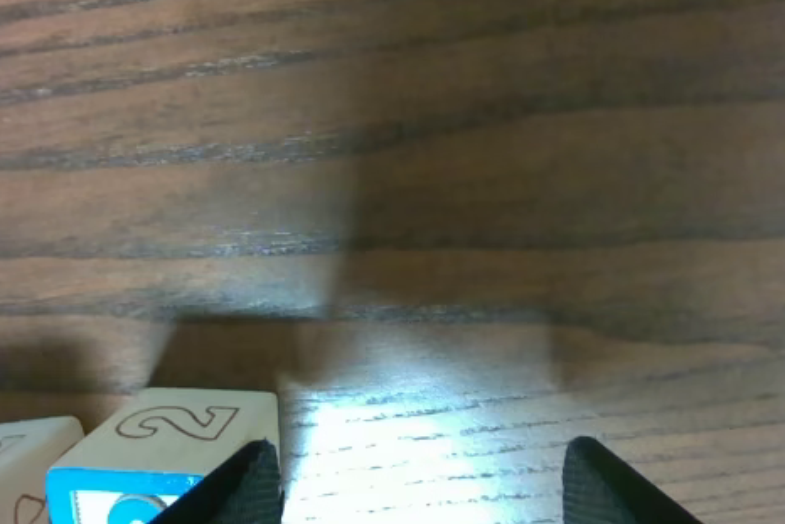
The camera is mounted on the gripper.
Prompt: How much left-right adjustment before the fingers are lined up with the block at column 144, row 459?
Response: 2 in left

